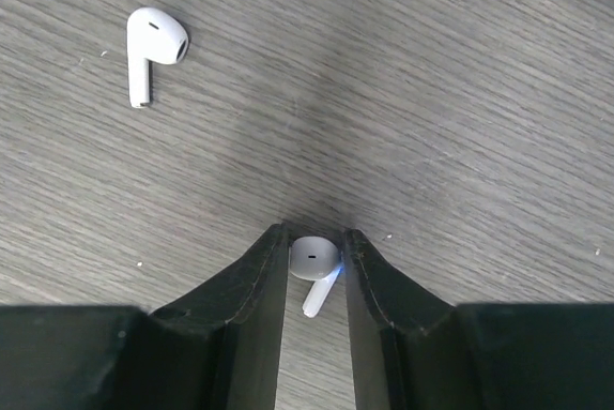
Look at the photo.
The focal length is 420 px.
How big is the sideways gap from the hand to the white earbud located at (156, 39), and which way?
Left: 0.047 meters.
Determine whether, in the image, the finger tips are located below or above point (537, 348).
Above.
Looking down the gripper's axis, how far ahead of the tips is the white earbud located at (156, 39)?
0.034 meters.
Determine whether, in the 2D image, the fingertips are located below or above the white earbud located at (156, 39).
Below.
